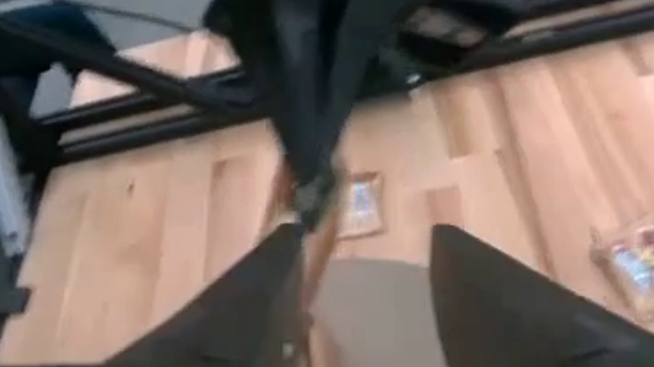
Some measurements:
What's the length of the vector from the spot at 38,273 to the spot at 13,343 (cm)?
Somewhere around 6.9 cm.
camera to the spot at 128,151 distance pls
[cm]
I'd estimate 63.3 cm.
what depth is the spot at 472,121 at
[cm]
54.3 cm or so.
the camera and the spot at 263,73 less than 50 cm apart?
Yes
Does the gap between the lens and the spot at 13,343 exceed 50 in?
No
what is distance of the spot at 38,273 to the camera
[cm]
The camera is 56.1 cm from the spot at 38,273.
